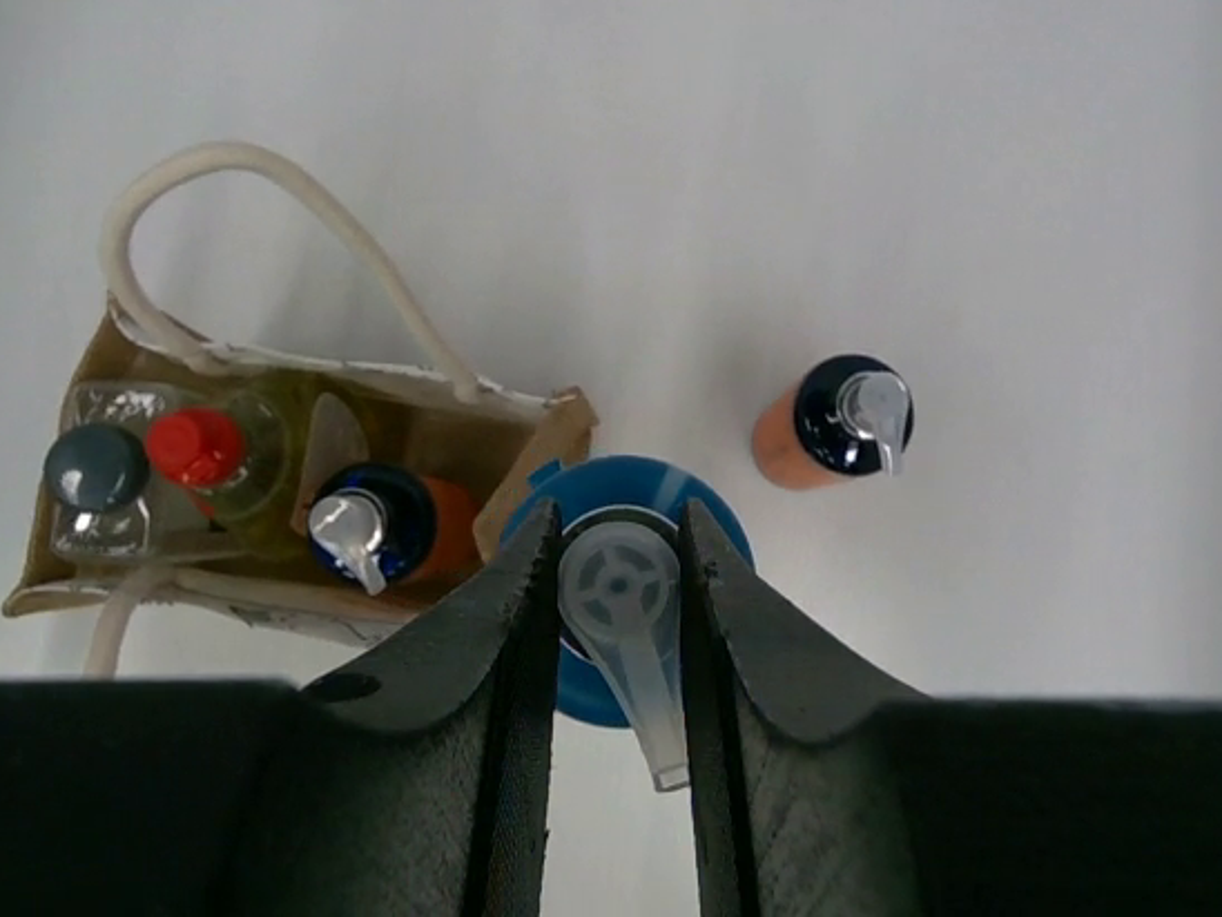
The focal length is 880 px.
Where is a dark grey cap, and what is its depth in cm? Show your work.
Location: (94, 469)
Edge pixels: (97, 425), (97, 509)
Apparent span = 509 - 425 = 84 px
Real span ≈ 3.3 cm
Distance = focal length * real span / apparent span = 880 * 3.3 / 84 = 34.6 cm
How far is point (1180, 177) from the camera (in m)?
0.56
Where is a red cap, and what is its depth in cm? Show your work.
Location: (192, 447)
Edge pixels: (195, 409), (195, 485)
Apparent span = 485 - 409 = 76 px
Real span ≈ 2.8 cm
Distance = focal length * real span / apparent span = 880 * 2.8 / 76 = 32.4 cm
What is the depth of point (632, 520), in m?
0.13
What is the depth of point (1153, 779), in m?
0.03
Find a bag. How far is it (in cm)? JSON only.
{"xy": [447, 425], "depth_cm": 51.5}
